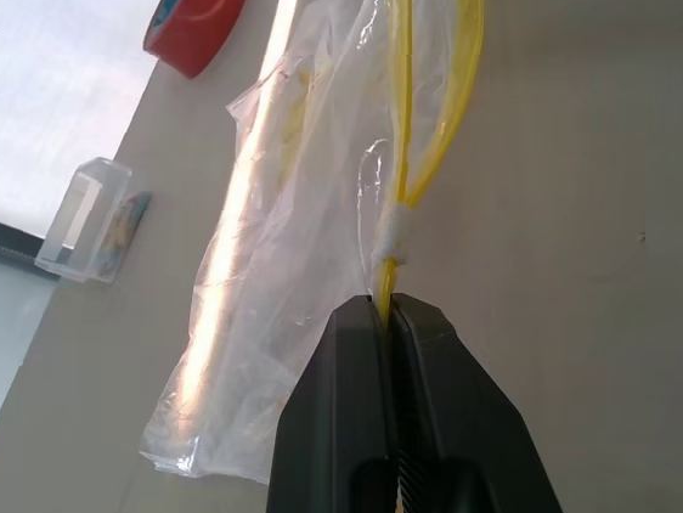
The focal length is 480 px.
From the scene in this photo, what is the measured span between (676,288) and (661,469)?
0.036 meters

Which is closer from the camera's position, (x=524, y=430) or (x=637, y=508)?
(x=524, y=430)

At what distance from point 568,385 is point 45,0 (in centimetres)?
87.1

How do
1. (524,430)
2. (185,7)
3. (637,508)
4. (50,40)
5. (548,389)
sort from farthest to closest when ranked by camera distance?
(50,40)
(185,7)
(548,389)
(637,508)
(524,430)

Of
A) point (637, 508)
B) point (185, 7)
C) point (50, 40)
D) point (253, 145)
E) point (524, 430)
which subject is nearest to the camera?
point (524, 430)

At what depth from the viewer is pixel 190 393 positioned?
8.90 inches

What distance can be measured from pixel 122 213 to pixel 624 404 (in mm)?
392

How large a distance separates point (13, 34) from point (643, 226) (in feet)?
2.812

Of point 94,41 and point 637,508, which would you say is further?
point 94,41

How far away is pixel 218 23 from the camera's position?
417 millimetres

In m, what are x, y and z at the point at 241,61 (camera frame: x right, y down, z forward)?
(-0.077, -0.150, 0.370)

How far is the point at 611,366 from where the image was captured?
10.1 centimetres

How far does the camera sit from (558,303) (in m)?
0.115

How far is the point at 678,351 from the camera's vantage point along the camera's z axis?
0.094 m

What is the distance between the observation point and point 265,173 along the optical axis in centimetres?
24.6

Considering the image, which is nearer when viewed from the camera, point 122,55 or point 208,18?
point 208,18

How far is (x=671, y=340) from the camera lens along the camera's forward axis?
95mm

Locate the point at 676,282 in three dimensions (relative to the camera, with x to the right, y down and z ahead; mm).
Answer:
(69, 5, 99)

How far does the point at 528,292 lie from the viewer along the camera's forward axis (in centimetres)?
12.1

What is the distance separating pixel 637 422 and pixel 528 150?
0.076 meters

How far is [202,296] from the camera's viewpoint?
26.0 cm

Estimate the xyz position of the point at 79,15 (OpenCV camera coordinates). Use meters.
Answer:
(-0.401, -0.370, 0.732)

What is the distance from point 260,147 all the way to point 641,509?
227 mm
